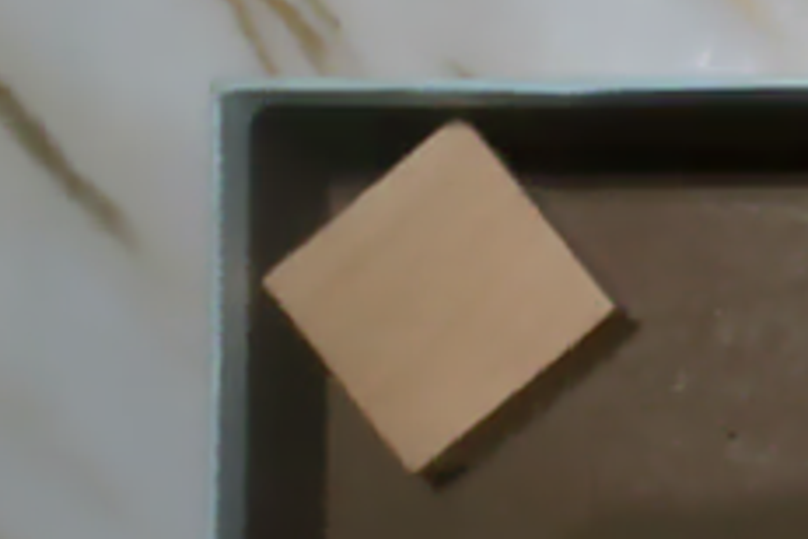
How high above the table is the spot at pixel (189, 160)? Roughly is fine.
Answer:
It's 0 cm up.
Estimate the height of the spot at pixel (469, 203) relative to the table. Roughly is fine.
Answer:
It's 5 cm up.
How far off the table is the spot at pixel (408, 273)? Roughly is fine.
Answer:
It's 5 cm up.
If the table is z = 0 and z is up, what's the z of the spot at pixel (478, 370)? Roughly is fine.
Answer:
Its height is 6 cm.
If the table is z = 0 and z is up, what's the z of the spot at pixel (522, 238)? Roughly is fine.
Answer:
It's 5 cm up.
